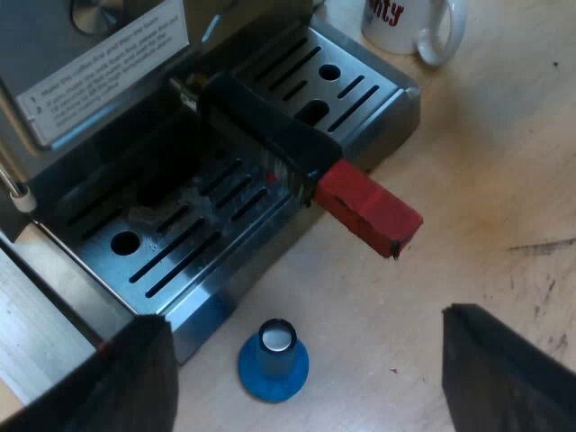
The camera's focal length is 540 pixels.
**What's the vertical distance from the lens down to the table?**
39.7 centimetres

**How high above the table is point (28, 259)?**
5.3 centimetres

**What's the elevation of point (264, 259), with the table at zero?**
3.5 centimetres

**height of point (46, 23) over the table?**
28.0 centimetres

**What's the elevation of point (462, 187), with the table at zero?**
0.0 centimetres

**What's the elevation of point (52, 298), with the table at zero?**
4.7 centimetres

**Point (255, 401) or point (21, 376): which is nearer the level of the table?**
point (255, 401)

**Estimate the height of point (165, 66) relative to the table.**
23.6 centimetres

